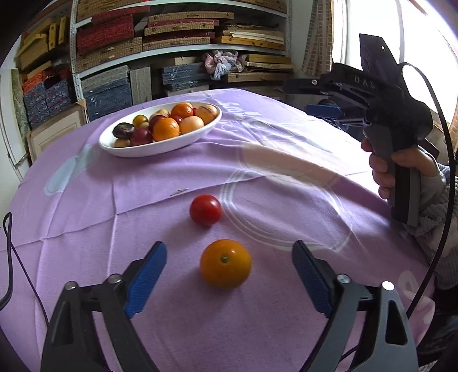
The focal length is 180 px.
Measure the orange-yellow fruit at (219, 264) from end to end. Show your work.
Actual span ≈ 3.6 cm
Opposite edges: (199, 264), (251, 264)
Span in pixels = 251 − 199 = 52 px
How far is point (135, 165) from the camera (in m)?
0.24
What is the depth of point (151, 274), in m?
0.08
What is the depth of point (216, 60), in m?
1.15
